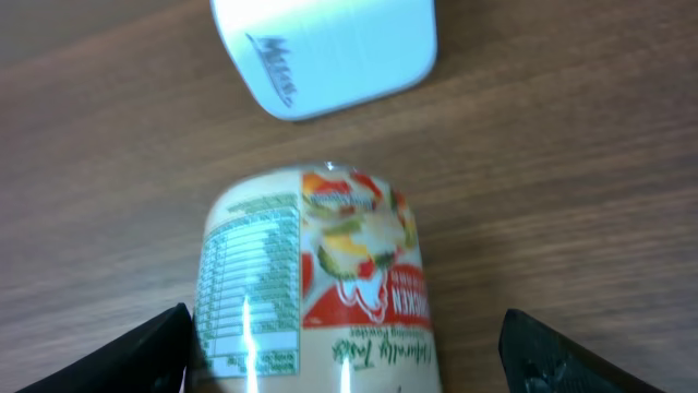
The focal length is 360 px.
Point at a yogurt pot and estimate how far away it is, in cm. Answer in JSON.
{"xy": [313, 323], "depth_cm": 7.1}
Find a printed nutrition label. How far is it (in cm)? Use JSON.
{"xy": [248, 318], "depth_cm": 7.4}
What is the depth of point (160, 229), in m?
0.18
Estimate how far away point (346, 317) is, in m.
0.07
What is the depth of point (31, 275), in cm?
19.5
